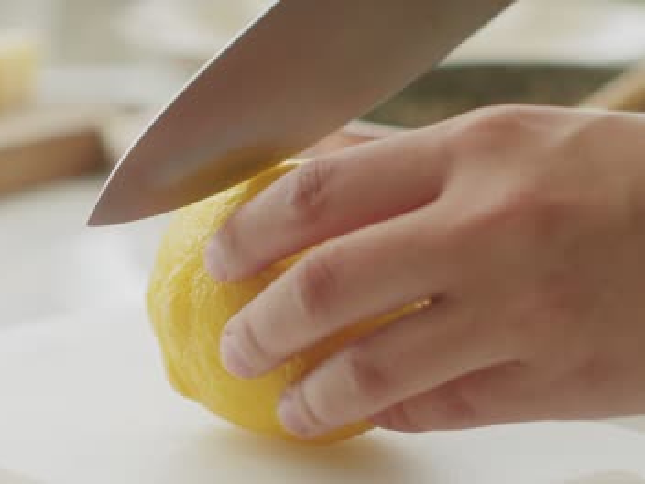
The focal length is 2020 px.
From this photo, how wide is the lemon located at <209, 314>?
6.3 centimetres
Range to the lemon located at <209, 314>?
52.4 centimetres
